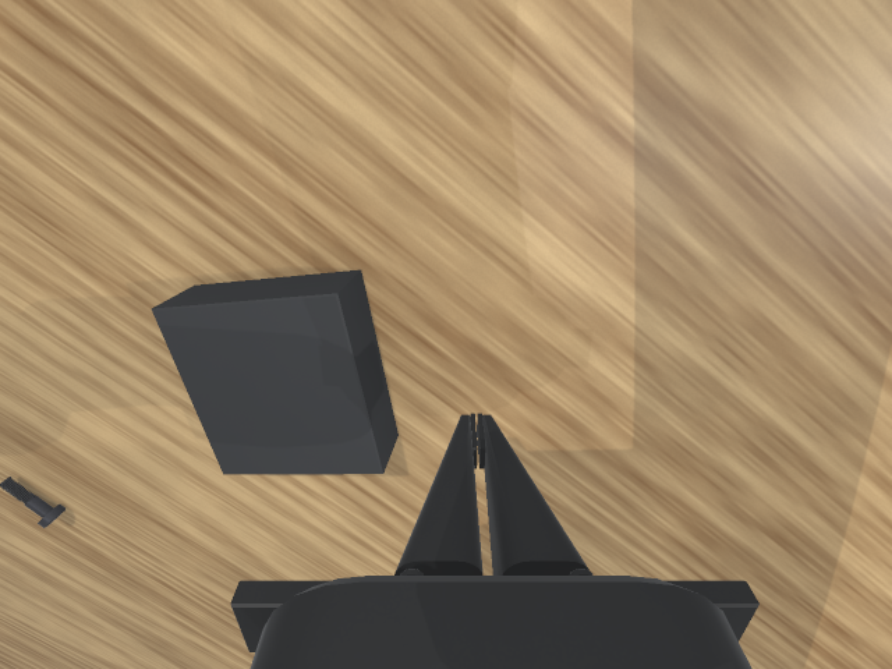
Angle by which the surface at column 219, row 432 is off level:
0 deg
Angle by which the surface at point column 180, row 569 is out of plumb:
90 deg
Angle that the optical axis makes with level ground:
62 deg
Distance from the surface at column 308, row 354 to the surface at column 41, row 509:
0.260 metres
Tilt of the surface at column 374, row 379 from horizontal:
90 deg
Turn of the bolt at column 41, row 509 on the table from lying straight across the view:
48 deg
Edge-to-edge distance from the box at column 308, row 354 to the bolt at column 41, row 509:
0.167 metres
